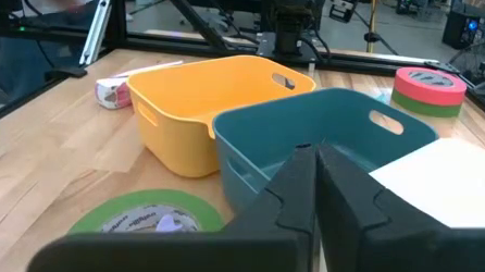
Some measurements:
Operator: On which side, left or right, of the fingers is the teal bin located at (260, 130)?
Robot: Left
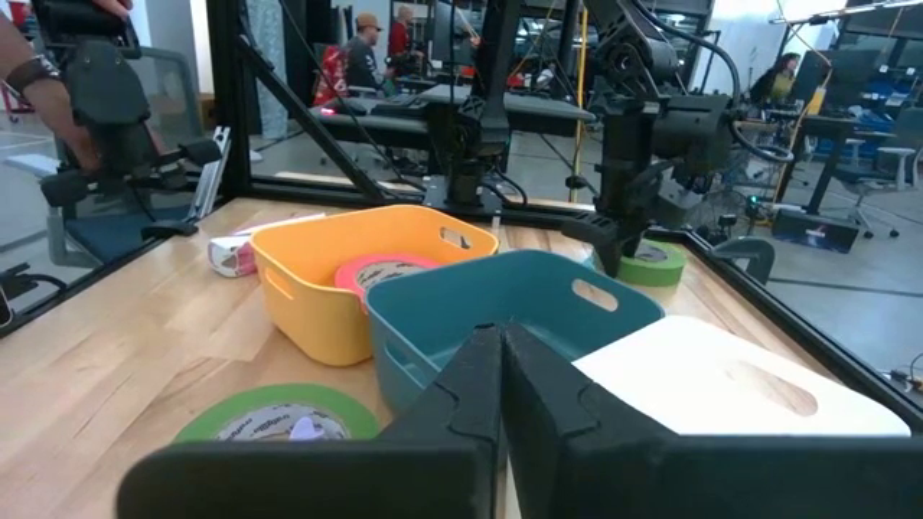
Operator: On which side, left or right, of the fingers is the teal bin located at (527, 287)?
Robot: Right
